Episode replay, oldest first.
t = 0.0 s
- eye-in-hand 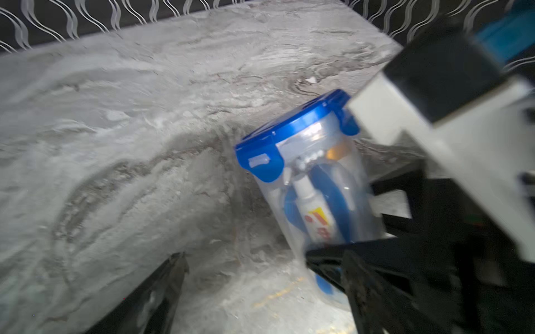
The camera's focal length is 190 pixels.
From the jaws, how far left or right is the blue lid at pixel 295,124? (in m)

right by 0.018

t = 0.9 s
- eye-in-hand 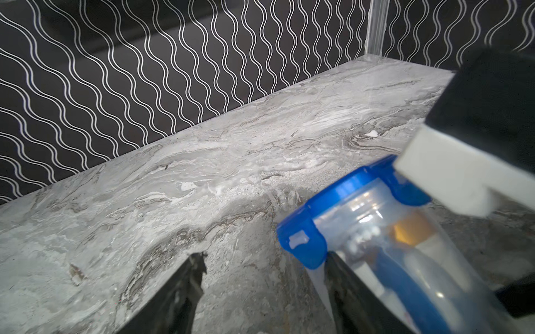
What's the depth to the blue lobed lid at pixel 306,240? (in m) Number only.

0.097

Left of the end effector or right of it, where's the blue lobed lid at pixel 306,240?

right

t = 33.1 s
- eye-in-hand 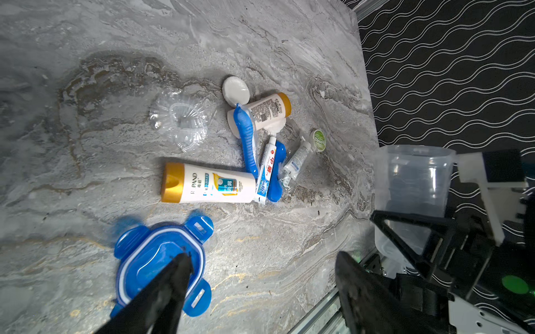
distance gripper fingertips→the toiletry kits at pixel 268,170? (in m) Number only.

0.210

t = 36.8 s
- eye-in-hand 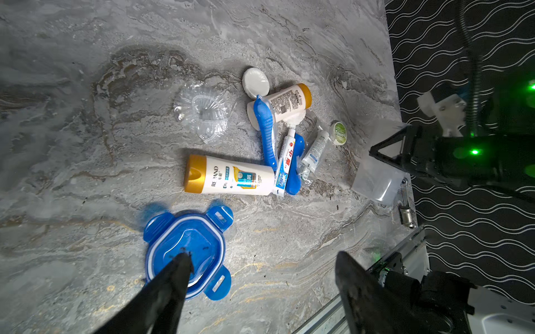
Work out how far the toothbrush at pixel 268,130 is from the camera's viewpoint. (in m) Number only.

0.264

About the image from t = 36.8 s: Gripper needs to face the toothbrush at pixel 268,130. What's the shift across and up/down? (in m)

right by 0.007, up by 0.002

